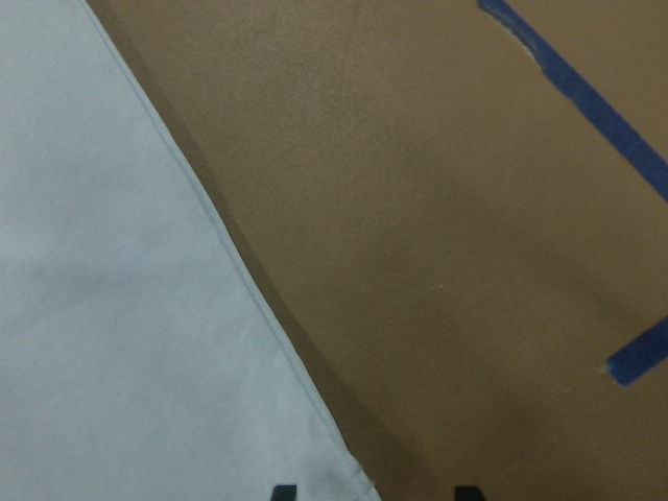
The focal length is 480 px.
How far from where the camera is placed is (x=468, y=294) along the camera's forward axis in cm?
17.6

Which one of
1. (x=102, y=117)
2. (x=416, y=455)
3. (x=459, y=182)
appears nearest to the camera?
(x=416, y=455)

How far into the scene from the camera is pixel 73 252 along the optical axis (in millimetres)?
203

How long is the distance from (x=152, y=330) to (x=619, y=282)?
173 millimetres

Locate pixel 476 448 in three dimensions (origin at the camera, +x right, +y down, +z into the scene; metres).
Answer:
(0.048, 0.067, 0.163)

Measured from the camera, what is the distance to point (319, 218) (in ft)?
0.629

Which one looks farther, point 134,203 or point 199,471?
point 134,203

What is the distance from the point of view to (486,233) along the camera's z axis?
0.591ft

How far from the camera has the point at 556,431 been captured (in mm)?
160

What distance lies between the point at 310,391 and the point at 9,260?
0.468 feet

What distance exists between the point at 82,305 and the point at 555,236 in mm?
186

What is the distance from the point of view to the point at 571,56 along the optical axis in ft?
0.631

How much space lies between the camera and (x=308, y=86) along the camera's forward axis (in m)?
0.207

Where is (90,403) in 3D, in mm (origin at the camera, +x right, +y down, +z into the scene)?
(-95, 60, 186)

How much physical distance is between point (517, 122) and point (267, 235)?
0.353 feet

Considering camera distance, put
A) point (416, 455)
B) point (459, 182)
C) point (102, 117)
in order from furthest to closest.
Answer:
1. point (102, 117)
2. point (459, 182)
3. point (416, 455)

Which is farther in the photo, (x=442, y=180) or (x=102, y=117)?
(x=102, y=117)

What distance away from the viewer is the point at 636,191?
17.6 centimetres

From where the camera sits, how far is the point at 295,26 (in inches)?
8.49

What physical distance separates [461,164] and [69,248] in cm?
16.6

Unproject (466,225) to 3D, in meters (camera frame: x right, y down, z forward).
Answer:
(0.049, -0.009, 0.182)

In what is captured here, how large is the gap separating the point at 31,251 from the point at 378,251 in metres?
0.148

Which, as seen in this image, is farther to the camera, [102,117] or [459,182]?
[102,117]
